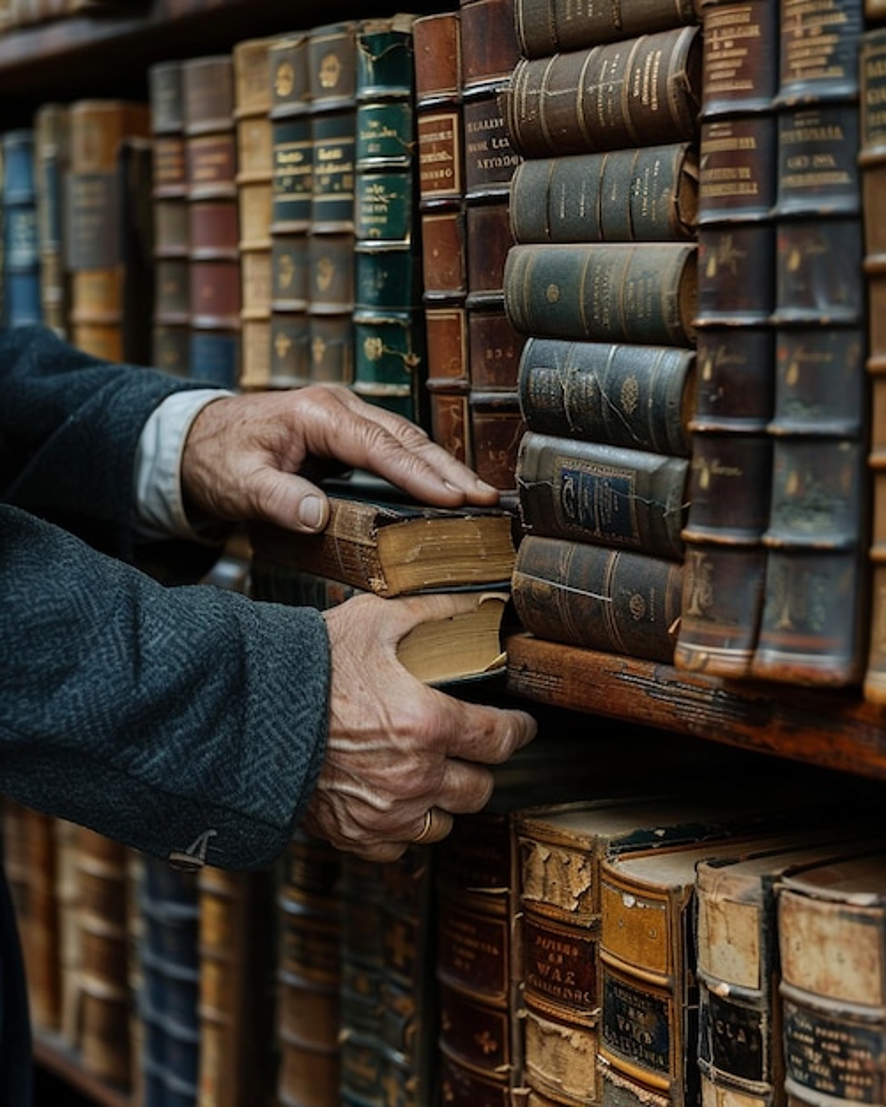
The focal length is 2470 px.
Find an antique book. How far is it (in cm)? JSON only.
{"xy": [444, 225], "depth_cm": 138.9}
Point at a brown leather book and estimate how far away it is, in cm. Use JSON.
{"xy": [290, 211], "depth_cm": 153.2}
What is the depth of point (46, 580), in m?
1.280
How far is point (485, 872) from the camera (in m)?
1.371
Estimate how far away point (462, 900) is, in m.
1.391
